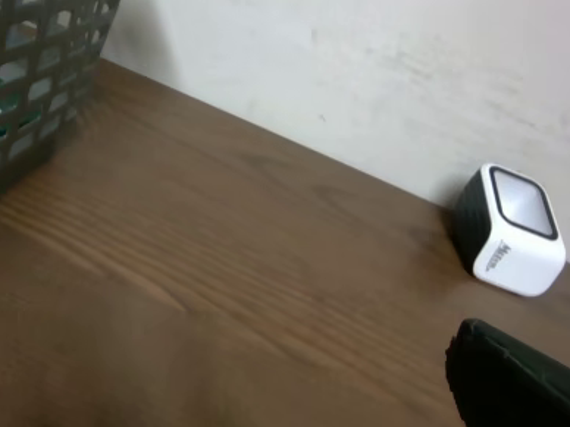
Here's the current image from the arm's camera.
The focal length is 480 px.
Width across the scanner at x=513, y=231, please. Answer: 12.7cm
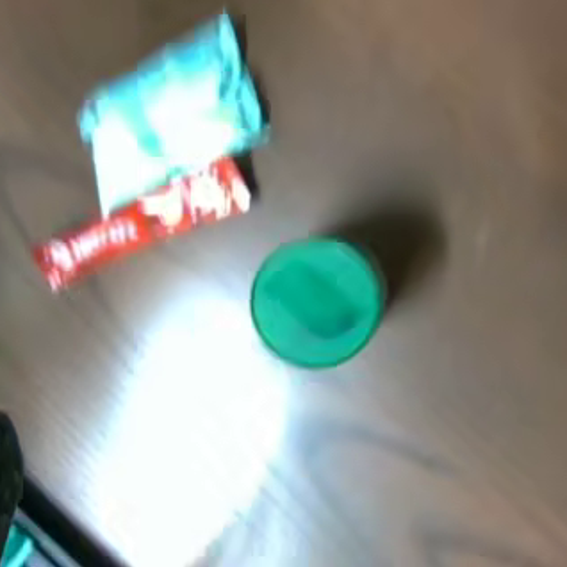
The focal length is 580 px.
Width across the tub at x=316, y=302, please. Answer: 6.6cm
